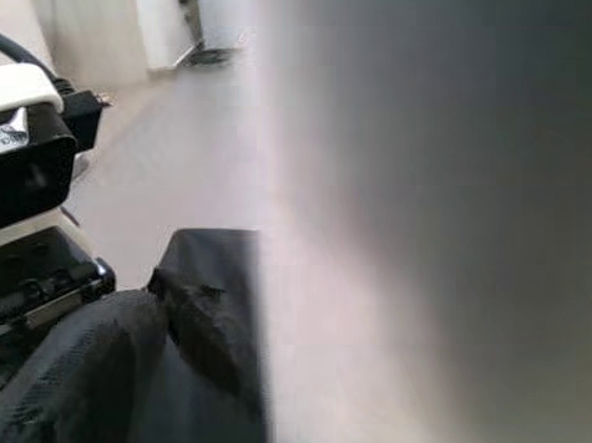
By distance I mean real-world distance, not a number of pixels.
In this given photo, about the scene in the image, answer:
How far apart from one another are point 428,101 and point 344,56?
17 mm

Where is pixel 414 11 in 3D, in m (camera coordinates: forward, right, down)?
(0.078, 0.017, -0.031)

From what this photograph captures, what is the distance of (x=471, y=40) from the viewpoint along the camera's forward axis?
73mm

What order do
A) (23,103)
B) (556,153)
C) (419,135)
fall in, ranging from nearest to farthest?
(556,153), (419,135), (23,103)

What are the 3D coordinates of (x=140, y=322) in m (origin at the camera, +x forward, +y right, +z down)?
(0.082, -0.026, 0.017)

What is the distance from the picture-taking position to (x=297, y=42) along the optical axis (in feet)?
0.277

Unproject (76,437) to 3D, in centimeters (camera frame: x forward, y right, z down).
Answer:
(6.0, -2.7, 2.7)

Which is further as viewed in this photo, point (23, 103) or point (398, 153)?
point (23, 103)

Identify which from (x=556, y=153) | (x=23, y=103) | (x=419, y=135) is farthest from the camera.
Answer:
(x=23, y=103)

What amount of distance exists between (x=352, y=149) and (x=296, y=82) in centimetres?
1.6

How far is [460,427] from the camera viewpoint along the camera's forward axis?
0.068m

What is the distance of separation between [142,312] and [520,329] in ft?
0.195

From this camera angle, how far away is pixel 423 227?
0.232ft

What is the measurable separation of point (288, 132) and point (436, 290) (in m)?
0.038

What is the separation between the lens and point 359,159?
0.291ft

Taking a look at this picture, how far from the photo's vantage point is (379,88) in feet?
0.283

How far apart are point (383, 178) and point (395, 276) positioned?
0.018 meters

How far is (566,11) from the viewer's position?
0.064m

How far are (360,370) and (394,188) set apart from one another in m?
0.029

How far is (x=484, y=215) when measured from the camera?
6.2cm

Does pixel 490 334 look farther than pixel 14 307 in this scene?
No

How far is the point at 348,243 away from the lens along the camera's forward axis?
3.32 inches

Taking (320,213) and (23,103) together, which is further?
(23,103)
